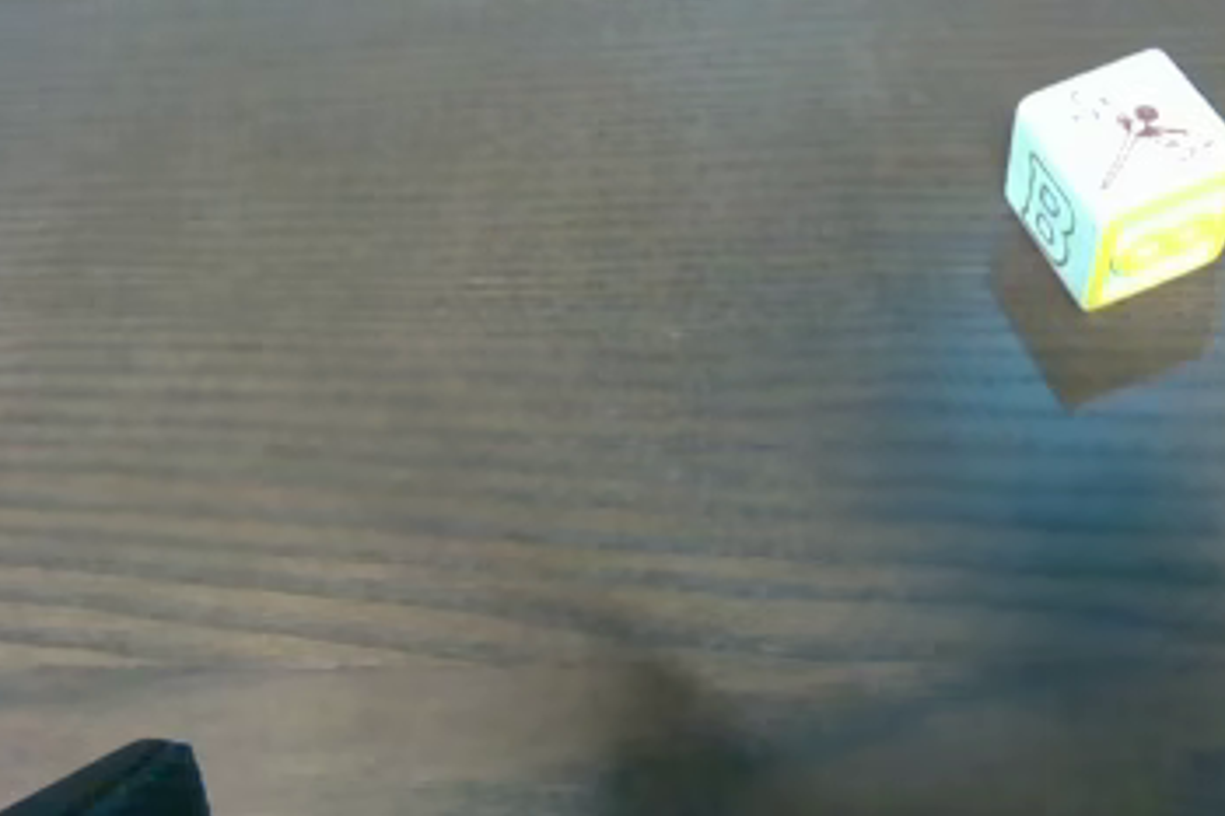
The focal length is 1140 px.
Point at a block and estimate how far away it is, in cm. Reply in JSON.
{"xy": [1125, 162], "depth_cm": 19.5}
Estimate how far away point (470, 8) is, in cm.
28.1
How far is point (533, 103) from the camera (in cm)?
26.2
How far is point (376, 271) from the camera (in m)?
0.24
